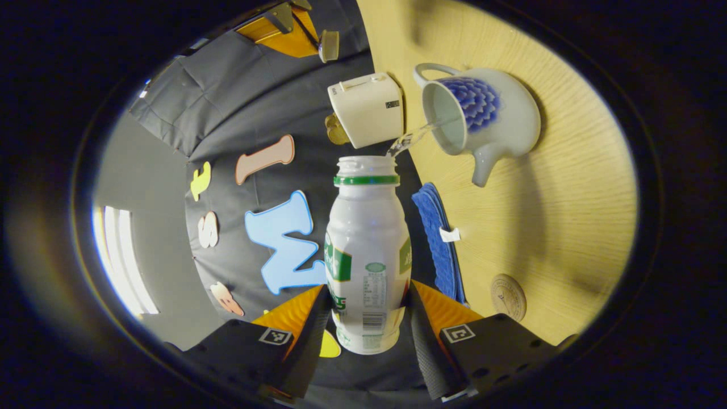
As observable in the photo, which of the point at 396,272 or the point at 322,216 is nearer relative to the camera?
the point at 396,272

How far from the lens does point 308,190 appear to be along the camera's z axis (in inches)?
22.43

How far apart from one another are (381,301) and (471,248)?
0.284 metres

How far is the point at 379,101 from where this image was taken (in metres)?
0.338

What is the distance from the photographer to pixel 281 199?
57.8 cm

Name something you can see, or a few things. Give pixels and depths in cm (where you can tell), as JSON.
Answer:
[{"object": "wooden table", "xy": [556, 227]}, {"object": "white toaster", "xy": [367, 111], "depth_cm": 36.1}, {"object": "folded blue cloth", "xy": [437, 238]}, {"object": "round coaster", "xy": [509, 297]}, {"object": "teapot", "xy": [480, 119]}, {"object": "water bottle", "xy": [367, 249]}]

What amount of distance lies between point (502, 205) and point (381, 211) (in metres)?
0.185

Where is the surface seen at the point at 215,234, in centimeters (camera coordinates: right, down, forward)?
(-68.2, 14.0, 61.5)

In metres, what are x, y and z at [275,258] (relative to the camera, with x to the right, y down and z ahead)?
(-0.305, 0.200, 0.547)

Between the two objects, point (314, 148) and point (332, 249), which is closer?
point (332, 249)

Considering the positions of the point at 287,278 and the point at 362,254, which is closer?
the point at 362,254

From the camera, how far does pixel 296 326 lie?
0.241 ft

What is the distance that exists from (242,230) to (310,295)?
654mm

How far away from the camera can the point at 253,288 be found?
1.884 feet

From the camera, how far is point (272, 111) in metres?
0.548

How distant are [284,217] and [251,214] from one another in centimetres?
14.9

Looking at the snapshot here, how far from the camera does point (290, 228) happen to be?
21.74 inches

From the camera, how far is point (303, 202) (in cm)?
55.4
